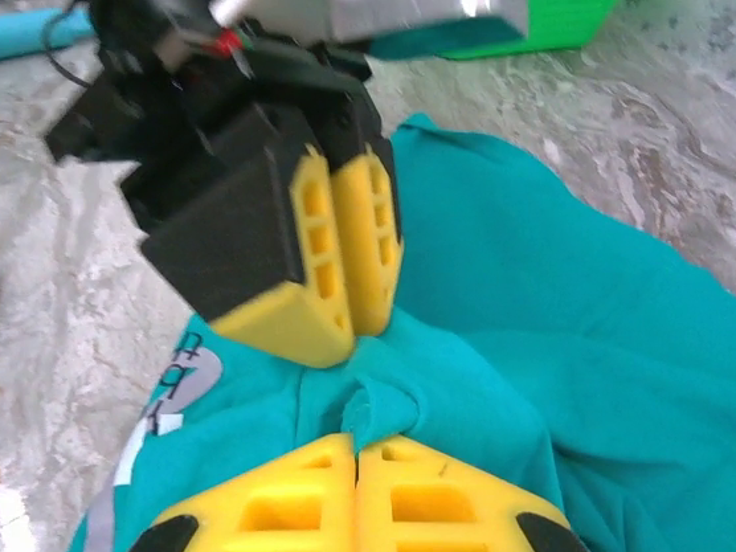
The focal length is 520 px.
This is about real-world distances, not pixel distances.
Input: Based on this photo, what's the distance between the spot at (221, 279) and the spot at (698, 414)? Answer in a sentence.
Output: Between the spot at (221, 279) and the spot at (698, 414), the distance is 25.2 cm.
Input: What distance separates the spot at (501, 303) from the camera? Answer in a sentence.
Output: The depth of the spot at (501, 303) is 32.3 cm.
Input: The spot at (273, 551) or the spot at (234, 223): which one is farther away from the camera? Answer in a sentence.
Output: Of the spot at (273, 551) and the spot at (234, 223), the more remote from the camera is the spot at (234, 223).
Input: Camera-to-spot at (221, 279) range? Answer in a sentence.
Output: Along the camera's viewing axis, the spot at (221, 279) is 13.9 cm out.
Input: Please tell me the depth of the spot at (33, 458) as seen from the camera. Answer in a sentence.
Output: The spot at (33, 458) lies at roughly 24.4 cm from the camera.
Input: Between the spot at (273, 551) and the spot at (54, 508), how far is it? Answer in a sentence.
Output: Going straight from the spot at (54, 508) to the spot at (273, 551) covers 23.0 cm.
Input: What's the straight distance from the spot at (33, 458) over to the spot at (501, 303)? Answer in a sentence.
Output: The direct distance between the spot at (33, 458) and the spot at (501, 303) works out to 26.6 cm.
